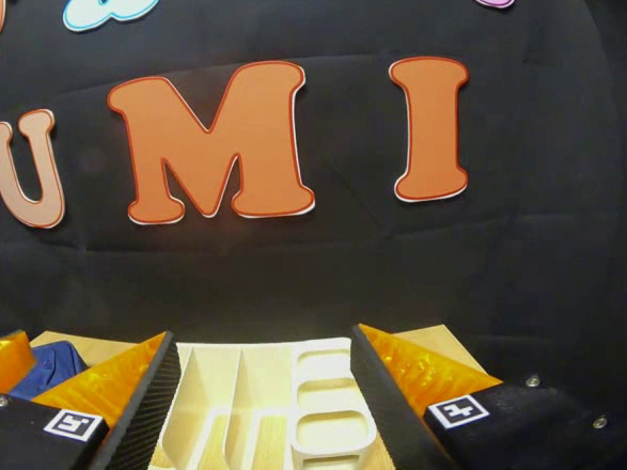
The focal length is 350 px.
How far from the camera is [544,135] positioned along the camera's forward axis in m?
0.584

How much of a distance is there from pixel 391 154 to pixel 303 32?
27.4cm

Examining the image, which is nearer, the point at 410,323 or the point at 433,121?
the point at 433,121

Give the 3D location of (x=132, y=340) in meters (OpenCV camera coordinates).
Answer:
(-0.396, 0.290, 0.681)

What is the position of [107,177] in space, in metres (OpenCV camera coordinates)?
(-0.364, -0.108, 0.525)

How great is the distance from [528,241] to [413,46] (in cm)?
52.5

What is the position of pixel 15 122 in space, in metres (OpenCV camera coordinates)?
(-0.581, -0.235, 0.453)

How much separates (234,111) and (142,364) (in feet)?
1.579

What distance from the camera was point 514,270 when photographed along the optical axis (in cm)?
70.5

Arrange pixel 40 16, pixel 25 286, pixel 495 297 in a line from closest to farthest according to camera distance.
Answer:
pixel 40 16, pixel 25 286, pixel 495 297

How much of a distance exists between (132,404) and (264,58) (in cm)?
54.5

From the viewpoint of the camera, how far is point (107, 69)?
0.451 meters

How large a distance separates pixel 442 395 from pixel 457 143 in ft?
1.871

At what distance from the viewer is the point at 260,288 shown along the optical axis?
0.645m

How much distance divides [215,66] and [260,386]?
0.578 m

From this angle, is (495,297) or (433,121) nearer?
(433,121)

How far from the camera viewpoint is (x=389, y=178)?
1.904 ft

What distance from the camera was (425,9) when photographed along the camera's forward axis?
1.557 feet

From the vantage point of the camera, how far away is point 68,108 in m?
0.464

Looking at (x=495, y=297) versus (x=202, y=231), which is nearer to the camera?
(x=202, y=231)

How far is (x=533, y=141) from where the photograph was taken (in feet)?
1.927

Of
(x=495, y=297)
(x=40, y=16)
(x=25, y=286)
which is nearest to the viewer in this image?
(x=40, y=16)

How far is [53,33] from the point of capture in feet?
1.329
